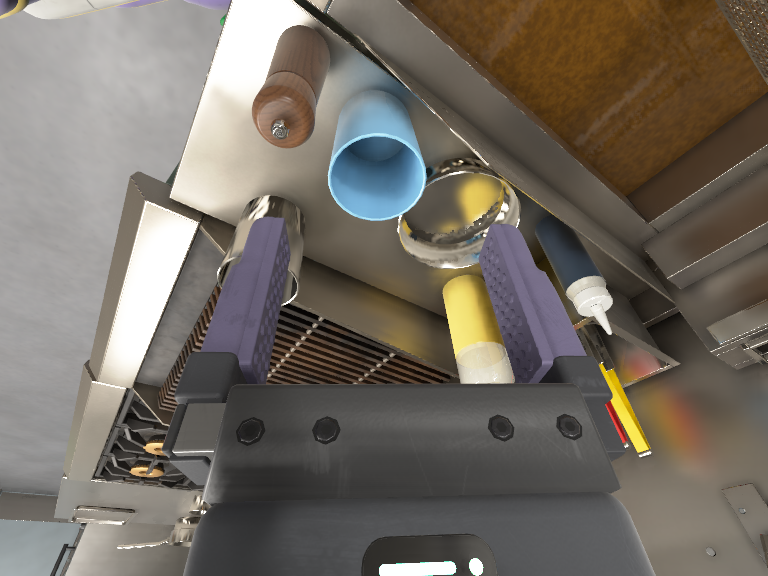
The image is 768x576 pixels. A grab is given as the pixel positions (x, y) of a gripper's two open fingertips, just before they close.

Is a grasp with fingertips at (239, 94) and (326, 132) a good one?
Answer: Yes

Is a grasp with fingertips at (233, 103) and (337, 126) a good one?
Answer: Yes

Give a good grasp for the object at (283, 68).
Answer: [[244, 81], [328, 122]]

